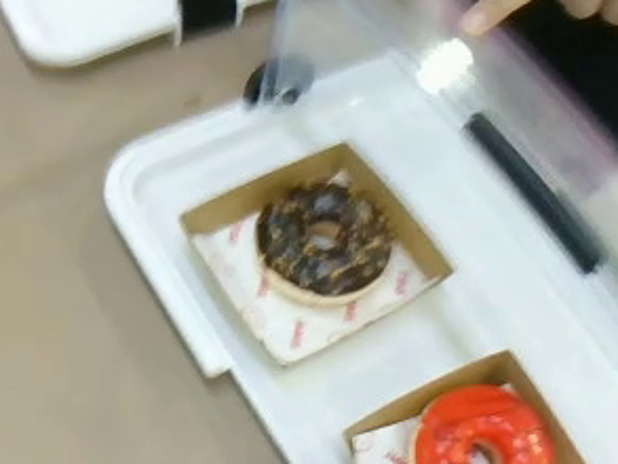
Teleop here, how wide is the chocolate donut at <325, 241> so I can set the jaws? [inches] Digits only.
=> 4
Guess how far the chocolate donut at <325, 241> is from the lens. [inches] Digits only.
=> 20
